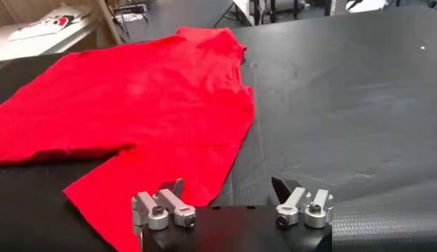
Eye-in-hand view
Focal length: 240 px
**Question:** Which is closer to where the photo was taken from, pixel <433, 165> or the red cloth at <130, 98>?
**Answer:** pixel <433, 165>

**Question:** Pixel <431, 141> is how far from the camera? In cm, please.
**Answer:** approx. 28.4 cm

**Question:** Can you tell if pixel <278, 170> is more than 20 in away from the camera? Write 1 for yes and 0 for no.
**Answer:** 0

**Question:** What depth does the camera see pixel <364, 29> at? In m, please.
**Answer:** approx. 0.589 m

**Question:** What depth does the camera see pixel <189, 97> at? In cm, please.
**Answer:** approx. 39.0 cm

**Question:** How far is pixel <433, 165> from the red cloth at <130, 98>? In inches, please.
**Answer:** approx. 16.7 in

